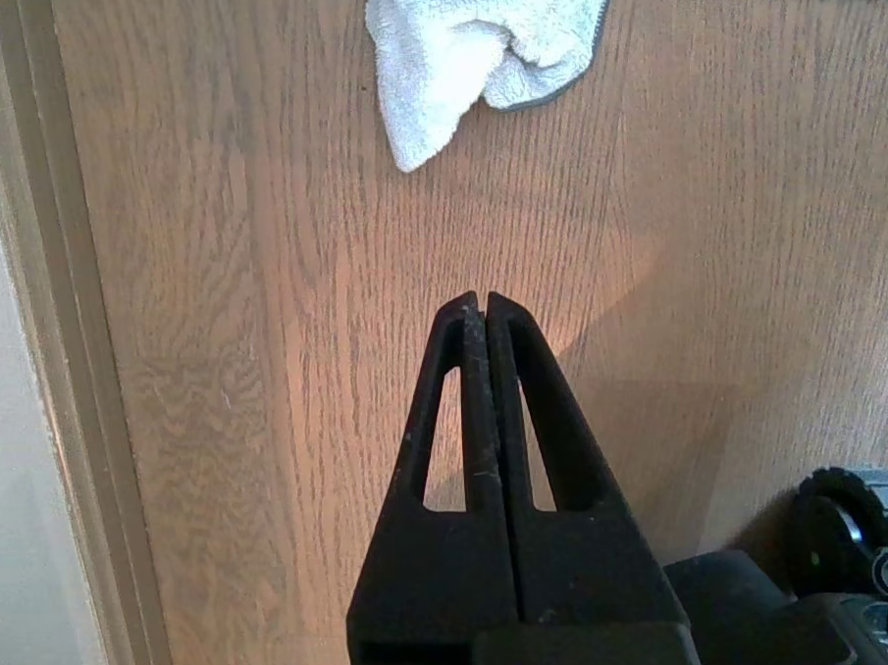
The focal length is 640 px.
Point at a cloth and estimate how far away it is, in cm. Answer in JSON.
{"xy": [481, 61], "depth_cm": 36.2}
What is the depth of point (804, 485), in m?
0.535
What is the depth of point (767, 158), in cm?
43.6
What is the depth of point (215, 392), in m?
0.516
